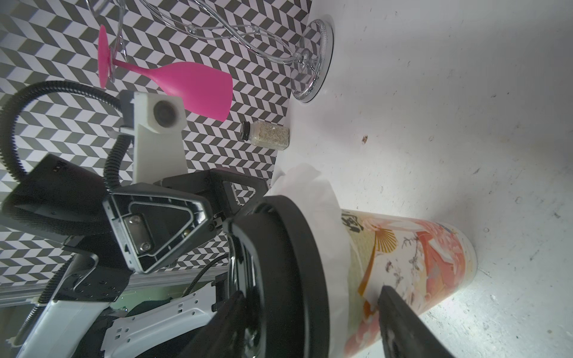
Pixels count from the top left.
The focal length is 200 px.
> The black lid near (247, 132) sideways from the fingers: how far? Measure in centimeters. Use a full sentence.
Taken left-right from the claw, the black lid near (247, 132) is located 11.4 cm left.
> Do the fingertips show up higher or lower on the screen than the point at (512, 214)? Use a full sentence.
In the image, the fingertips appear lower than the point at (512, 214).
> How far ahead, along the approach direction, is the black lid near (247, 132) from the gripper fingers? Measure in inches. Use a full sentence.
In the gripper's forward direction, the gap from the tips to the black lid near (247, 132) measures 16.3 in.
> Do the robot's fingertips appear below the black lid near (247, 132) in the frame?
Yes.
